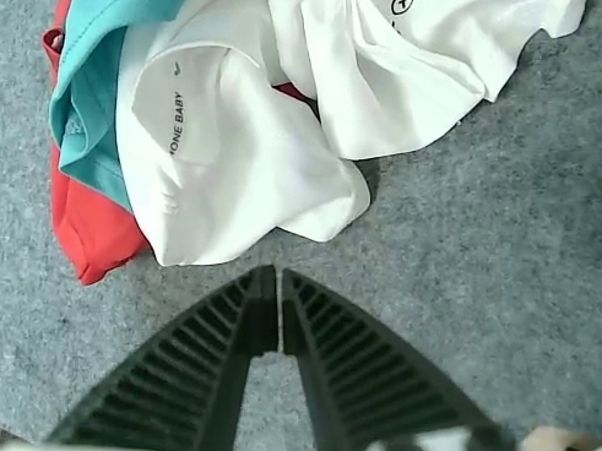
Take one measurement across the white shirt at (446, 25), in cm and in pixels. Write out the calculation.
True size ≈ 12.0 cm
Edge pixels: (275, 25), (578, 25)
Apparent size = 578 − 275 = 303 px
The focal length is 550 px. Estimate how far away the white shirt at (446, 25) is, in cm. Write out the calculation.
Distance from the camera = focal length × true size ÷ apparent size = 550 × 12.0 ÷ 303 = 21.8 cm
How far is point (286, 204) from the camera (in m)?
0.229
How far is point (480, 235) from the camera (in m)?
0.233
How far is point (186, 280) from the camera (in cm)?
30.0
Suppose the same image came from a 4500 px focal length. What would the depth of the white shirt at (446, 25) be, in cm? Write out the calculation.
Distance from the camera = focal length × true size ÷ apparent size = 4500 × 12.0 ÷ 303 = 178.2 cm
